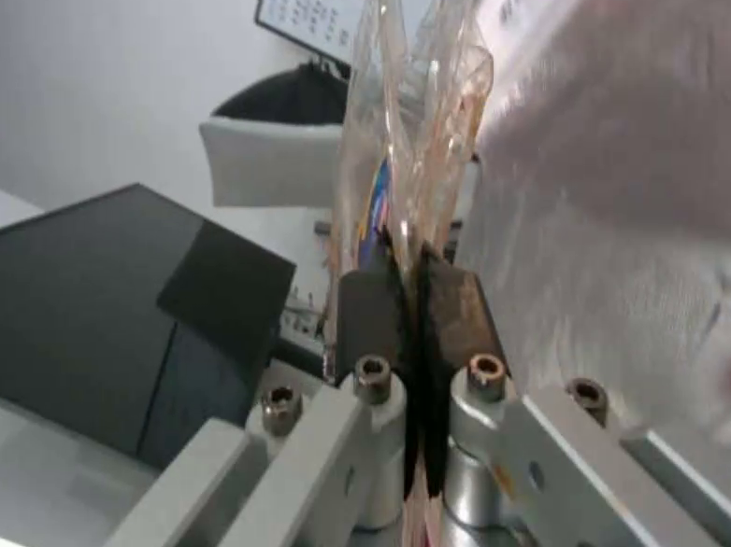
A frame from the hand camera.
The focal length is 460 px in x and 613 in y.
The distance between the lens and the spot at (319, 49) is 2.43 metres.
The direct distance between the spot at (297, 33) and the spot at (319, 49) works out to 0.13 metres.
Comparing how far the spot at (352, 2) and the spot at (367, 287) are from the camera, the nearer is the spot at (367, 287).
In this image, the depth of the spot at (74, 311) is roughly 0.87 metres.
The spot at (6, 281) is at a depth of 0.84 metres.
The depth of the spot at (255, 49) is 2.53 metres.
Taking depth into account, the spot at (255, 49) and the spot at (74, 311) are 1.94 metres apart.
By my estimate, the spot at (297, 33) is 2.41 metres from the camera.
